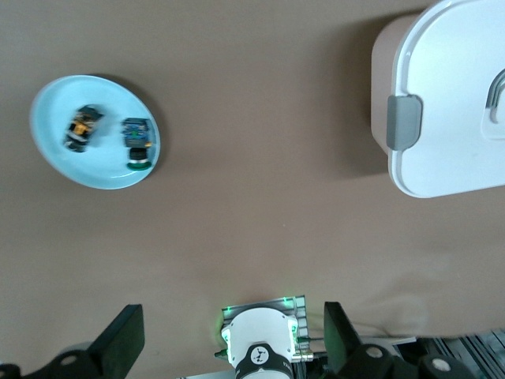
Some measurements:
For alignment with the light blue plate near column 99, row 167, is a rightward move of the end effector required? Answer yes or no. No
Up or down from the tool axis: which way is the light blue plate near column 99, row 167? Up
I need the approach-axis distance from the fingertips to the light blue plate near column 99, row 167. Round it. 14 in
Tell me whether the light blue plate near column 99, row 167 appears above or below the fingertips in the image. Above
